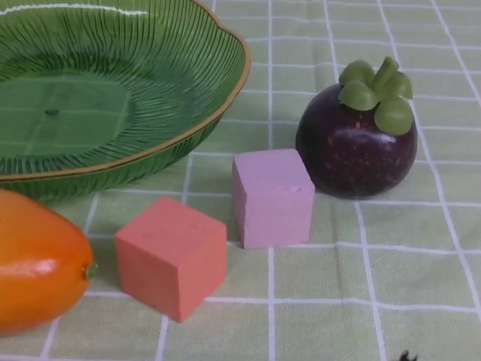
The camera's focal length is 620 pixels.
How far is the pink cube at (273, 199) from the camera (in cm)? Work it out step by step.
True span ≈ 4.8 cm
Edge pixels: (270, 150), (277, 246)
Span in the image = √((277 − 270)² + (246 − 150)²) = 96 px
Depth = focal length × true span / span in the image = 620 × 4.8 / 96 = 31.0 cm
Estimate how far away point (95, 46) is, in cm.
45.1
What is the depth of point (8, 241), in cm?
23.8
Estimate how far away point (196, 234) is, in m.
0.269
